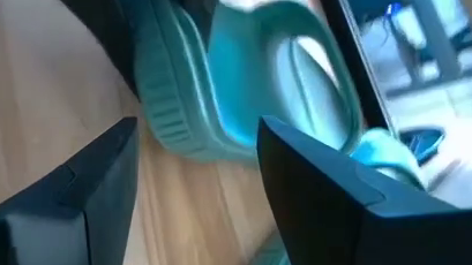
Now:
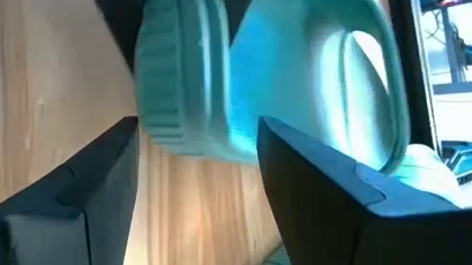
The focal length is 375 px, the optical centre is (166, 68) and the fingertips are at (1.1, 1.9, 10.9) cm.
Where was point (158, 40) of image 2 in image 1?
[151, 59]
